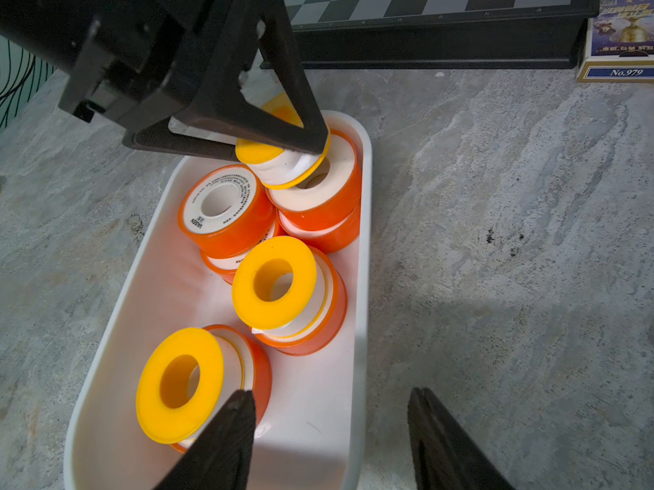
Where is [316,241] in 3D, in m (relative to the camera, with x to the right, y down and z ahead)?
(-0.007, -0.003, 0.211)

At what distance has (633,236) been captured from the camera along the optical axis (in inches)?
7.12

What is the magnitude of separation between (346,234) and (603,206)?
175 millimetres

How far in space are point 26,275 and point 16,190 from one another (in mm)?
184

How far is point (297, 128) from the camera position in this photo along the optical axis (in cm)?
15.6

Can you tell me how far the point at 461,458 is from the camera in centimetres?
6.8

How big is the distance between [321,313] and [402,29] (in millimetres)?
277

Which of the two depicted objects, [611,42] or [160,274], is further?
[611,42]

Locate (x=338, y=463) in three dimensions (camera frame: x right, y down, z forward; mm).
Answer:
(7, 118, 166)

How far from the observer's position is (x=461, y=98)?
27.0cm

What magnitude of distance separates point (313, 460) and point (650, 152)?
29.9 centimetres

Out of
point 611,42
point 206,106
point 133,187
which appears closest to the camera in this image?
point 206,106

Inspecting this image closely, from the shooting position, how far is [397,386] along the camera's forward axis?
0.585 ft

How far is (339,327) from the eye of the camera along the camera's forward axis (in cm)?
19.8

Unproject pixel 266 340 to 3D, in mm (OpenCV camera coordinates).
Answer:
(-38, 56, 180)

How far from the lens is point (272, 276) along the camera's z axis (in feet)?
0.62

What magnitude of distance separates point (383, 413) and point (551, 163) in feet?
0.69

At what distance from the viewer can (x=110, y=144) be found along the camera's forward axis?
407mm

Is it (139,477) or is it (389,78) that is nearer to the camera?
(139,477)

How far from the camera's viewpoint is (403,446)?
16.4cm

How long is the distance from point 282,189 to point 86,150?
41.6cm

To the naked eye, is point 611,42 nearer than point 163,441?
No

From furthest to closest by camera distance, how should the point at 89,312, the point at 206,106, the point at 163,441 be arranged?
the point at 89,312, the point at 163,441, the point at 206,106
